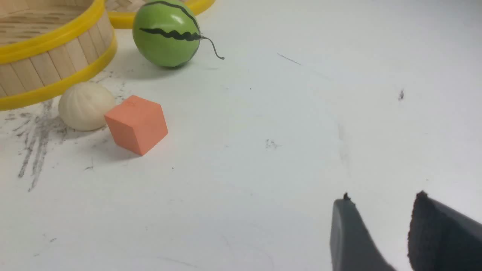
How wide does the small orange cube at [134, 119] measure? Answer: About 54 mm across.
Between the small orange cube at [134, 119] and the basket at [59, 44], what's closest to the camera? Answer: The small orange cube is nearer.
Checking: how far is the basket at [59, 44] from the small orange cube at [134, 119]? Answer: My estimate is 146 mm.
